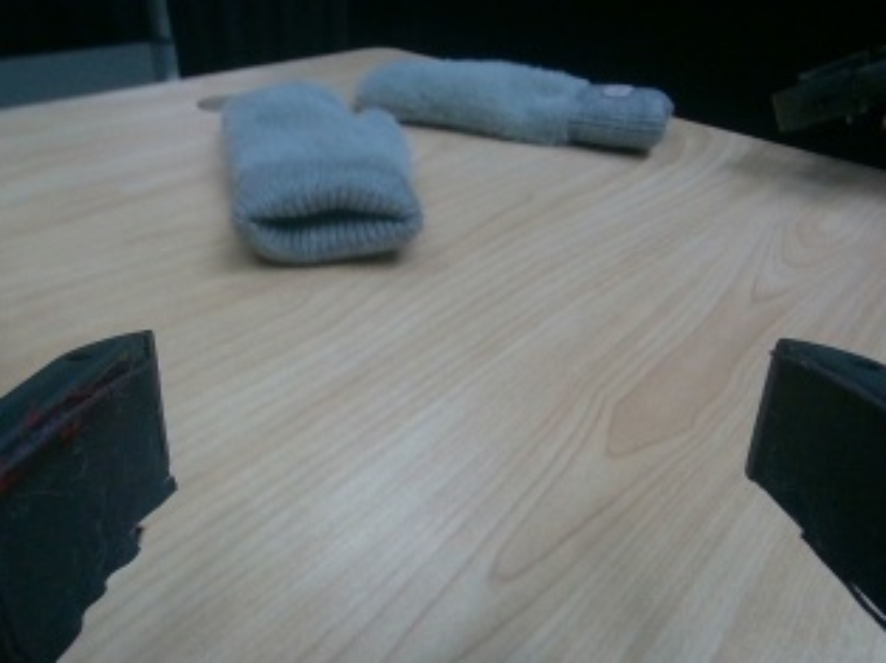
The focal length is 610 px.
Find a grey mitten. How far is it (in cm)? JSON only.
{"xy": [503, 100], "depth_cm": 41.8}
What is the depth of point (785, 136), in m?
0.490
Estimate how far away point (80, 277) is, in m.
0.257
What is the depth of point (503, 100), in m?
0.418
